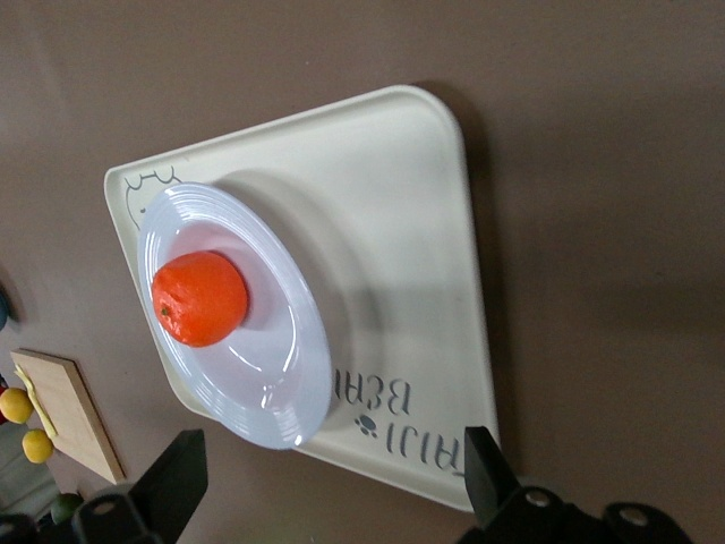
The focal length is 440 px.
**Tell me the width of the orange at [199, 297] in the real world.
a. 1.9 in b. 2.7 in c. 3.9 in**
b

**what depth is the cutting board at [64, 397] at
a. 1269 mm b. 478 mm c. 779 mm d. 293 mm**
c

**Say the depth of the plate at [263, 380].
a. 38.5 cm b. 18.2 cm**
a

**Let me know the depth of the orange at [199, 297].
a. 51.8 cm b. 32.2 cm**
b

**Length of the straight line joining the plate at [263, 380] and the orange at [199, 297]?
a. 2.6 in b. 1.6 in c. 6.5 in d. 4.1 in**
d

